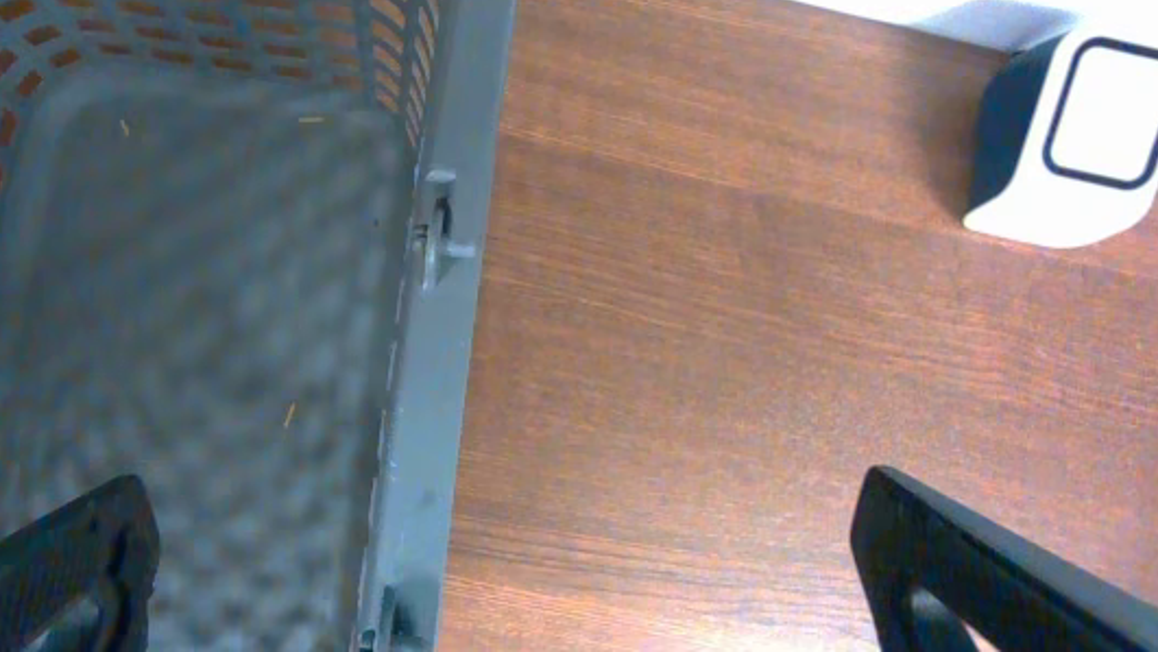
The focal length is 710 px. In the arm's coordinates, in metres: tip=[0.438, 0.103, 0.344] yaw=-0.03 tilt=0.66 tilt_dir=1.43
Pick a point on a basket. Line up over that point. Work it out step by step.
Basket: pixel (162, 62)
Going straight down, the gripper lands at: (459, 427)
Offset right in the image: about -0.186 m
Offset up in the image: about 0.218 m
Image right, in the arm's axes = (cos(yaw), sin(yaw)) = (cos(-0.03), sin(-0.03)) = (1.000, -0.030)
Image up, in the arm's axes = (-sin(yaw), cos(yaw)) = (0.030, 1.000)
Move = offset right * image right + offset up * image up = -0.186 * (1.000, -0.030) + 0.218 * (0.030, 1.000) = (-0.179, 0.224) m
Goal = tip + move = (0.438, 0.103) + (-0.179, 0.224) = (0.259, 0.327) m
Distance to move = sqrt((-0.179)^2 + 0.224^2) = 0.287 m
Lined up to begin with (within 0.02 m)? 0.287 >= 0.02, so no
